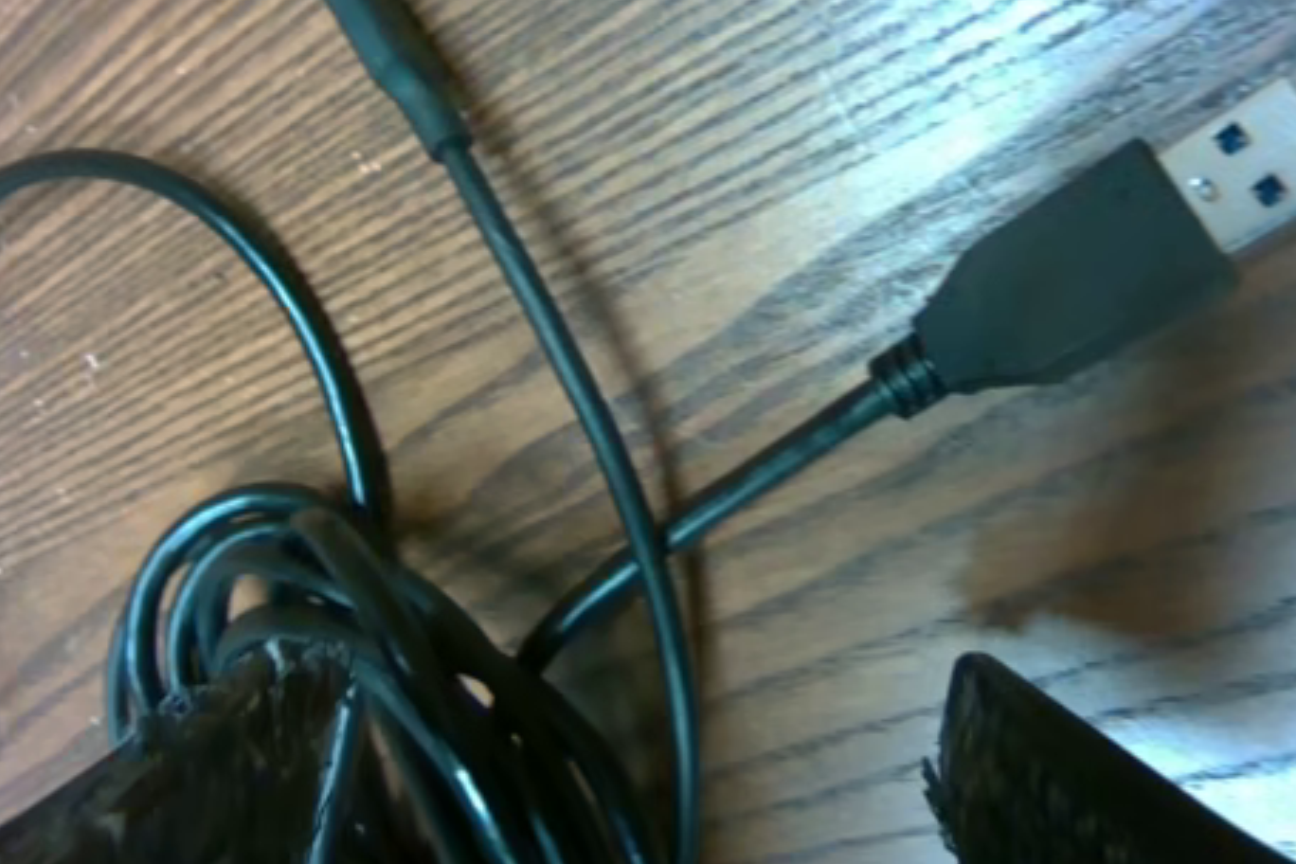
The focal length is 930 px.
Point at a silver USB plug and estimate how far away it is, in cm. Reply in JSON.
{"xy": [1263, 169], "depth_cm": 8.6}
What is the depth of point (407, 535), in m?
0.15
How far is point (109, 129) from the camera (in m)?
0.16
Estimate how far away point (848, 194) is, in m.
0.11
